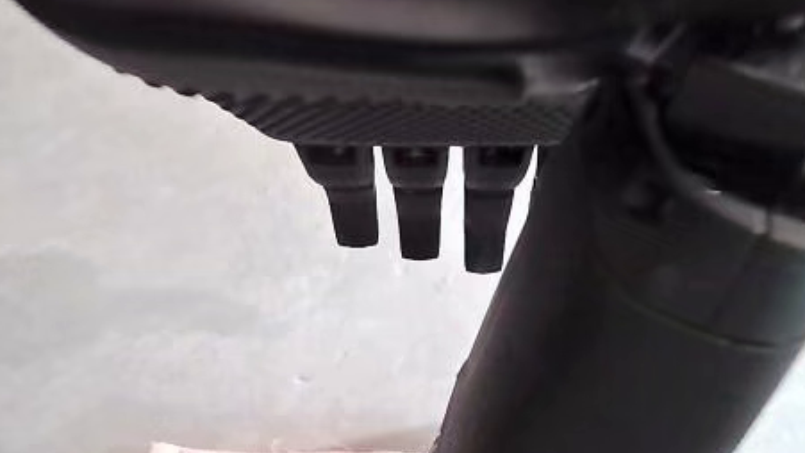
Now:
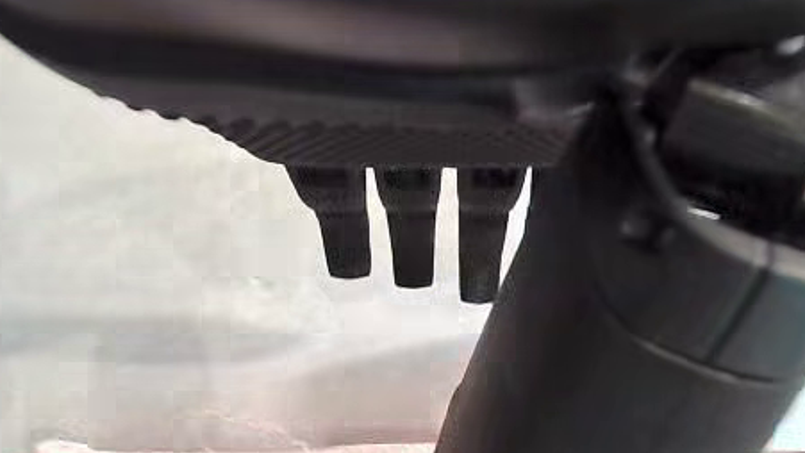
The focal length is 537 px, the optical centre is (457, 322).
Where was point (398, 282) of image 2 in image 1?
on the gripper
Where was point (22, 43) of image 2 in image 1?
on the gripper
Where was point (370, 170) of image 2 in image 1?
on the gripper
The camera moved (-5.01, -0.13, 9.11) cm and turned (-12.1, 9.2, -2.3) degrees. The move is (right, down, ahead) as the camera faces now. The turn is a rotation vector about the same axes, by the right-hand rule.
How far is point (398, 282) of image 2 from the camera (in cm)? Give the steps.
Match in image 1: it moves with the camera, so can't triangulate
Estimated depth ≈ 6.4 cm
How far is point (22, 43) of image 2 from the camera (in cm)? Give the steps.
Match in image 1: it moves with the camera, so can't triangulate
Estimated depth ≈ 4.8 cm
